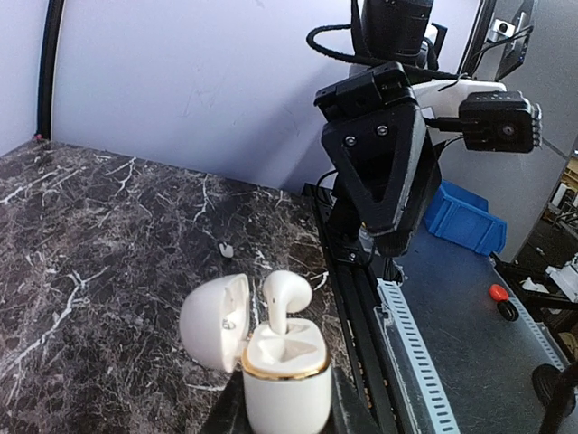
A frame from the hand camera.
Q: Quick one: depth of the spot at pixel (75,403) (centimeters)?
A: 19.5 cm
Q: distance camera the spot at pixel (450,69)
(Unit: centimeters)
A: 62.5 cm
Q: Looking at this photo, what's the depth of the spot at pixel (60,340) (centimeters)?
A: 24.0 cm
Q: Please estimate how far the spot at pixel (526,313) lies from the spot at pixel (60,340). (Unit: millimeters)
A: 820 mm
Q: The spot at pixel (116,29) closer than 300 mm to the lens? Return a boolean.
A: false
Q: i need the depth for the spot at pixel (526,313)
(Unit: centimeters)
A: 51.8 cm
